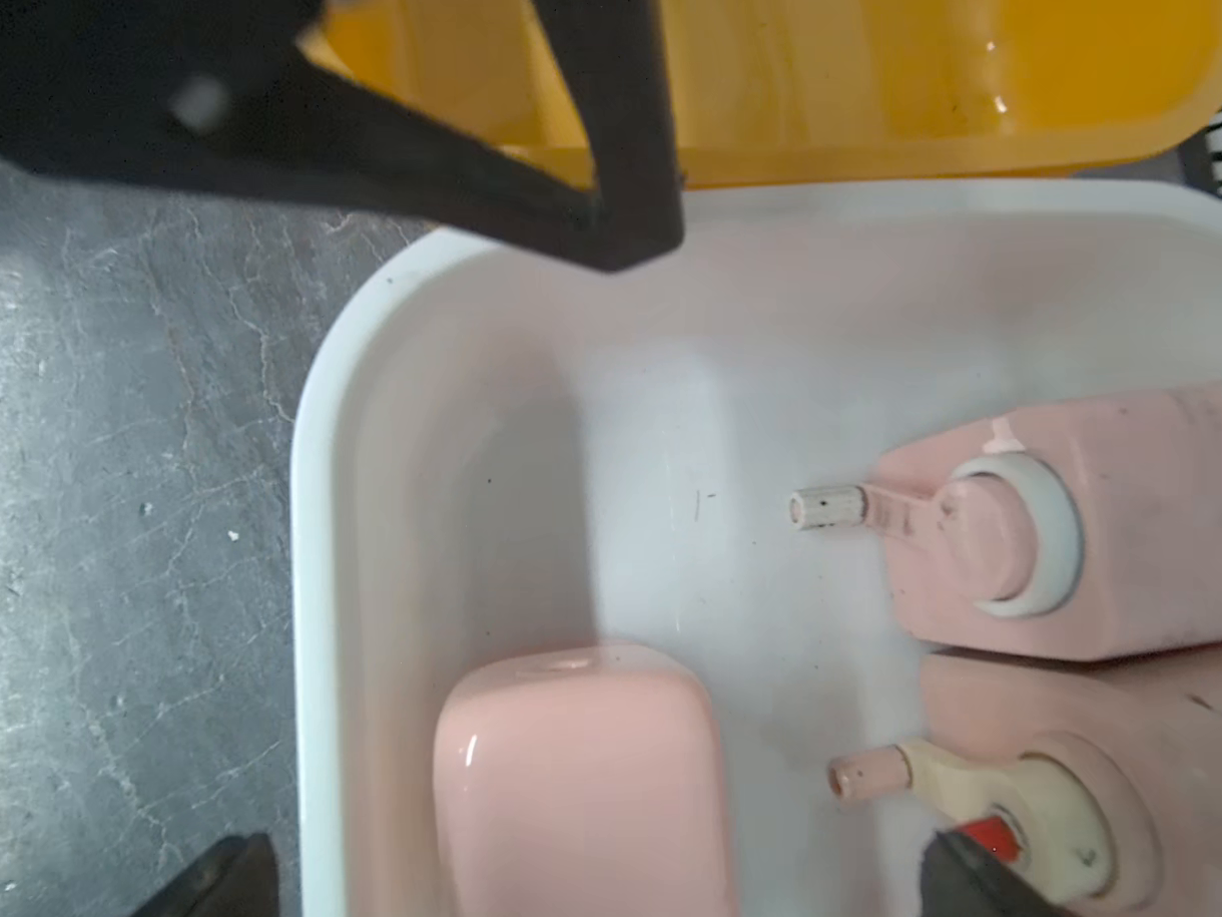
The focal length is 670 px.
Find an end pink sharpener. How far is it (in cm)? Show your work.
Position in the image: (579, 752)
Opposite edges: (450, 885), (730, 854)
Span in pixels = √((730 − 450)² + (885 − 854)²) = 282 px
Physical span ≈ 5.0 cm
Distance = focal length × physical span ÷ span in pixels = 670 × 5.0 ÷ 282 = 11.9 cm
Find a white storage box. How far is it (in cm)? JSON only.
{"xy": [559, 434], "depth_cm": 20.4}
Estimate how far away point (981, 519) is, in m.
0.151
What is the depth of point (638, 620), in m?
0.201
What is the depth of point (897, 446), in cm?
21.7
